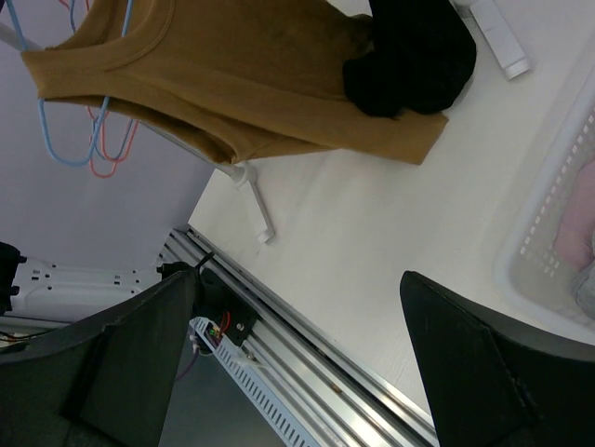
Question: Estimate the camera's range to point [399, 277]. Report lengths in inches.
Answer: Point [399, 277] is at a depth of 19.8 inches.

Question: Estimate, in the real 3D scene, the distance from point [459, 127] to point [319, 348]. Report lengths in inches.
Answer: Taking depth into account, point [459, 127] and point [319, 348] are 15.2 inches apart.

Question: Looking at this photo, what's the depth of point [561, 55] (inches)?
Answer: Relative to the camera, point [561, 55] sits at a depth of 17.9 inches.

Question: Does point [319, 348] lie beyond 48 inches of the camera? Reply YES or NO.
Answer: NO

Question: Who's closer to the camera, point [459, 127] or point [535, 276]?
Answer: Looking at point [459, 127] and point [535, 276], what sits nearer the lens is point [535, 276].

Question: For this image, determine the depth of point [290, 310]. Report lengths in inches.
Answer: From the viewpoint of this photo, point [290, 310] is 24.3 inches away.

